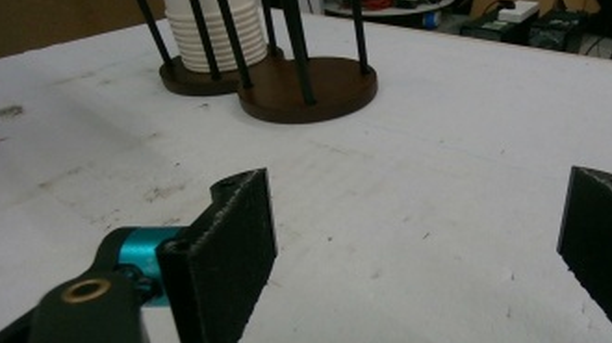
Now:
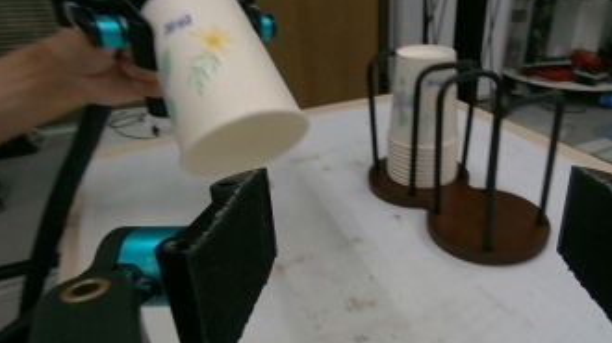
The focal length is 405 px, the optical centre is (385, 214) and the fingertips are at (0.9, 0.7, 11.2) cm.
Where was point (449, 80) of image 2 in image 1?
out of view
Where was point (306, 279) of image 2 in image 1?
[86, 186]
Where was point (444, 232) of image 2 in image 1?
[259, 101]
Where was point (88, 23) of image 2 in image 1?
out of view
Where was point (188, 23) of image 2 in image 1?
out of view
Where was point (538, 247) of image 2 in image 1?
[366, 91]
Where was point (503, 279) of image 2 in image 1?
[335, 128]
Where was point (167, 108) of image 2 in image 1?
out of view
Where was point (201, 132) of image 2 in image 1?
out of view
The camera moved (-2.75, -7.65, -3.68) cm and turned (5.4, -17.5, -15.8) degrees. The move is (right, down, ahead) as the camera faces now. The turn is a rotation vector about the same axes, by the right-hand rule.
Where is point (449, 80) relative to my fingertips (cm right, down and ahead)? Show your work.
Match in image 1: out of view, so can't triangulate
Estimated depth ≈ 30.6 cm
Right of the camera = (x − centre x) × depth / focal length = (449 − 385) × 30.6 / 405 = 4.8 cm
Down from the camera = (y − centre y) × depth / focal length = (80 − 214) × 30.6 / 405 = -10.1 cm
Offset = (right, down, depth) − fingertips = (4.8, -10.1, 30.6) − (0.9, 0.7, 11.2) = (3.9, -10.8, 19.4) cm
Would the fingertips close on that exact spot? no
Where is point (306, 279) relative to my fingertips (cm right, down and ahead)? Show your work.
Match in image 1: (86, 186)
Lens distortion: small
With the camera's turn undone = (86, 186) rotated by (-5.4, 17.5, 15.8) degrees = (257, 173)
Parallax in y = 173 − 279 = -106 px
Pixels from centre = 173 − 214 = -41 px
Depth = (focal length × move down − pixels from centre × move ahead) / parallax = (405 × (-7.65) − (-41) × (-3.68)) / (-106) = (-3098.25 − 150.88) / (-106) = -3249.13 / (-106) = 30.7 cm
Right of the camera = (x − centre x) × depth / focal length = (306 − 385) × 30.7 / 405 = -6.0 cm
Down from the camera = (y − centre y) × depth / focal length = (279 − 214) × 30.7 / 405 = 4.9 cm
Offset = (right, down, depth) − fingertips = (-6.0, 4.9, 30.7) − (0.9, 0.7, 11.2) = (-6.9, 4.2, 19.5) cm
Would the fingertips close on that exact spot? no
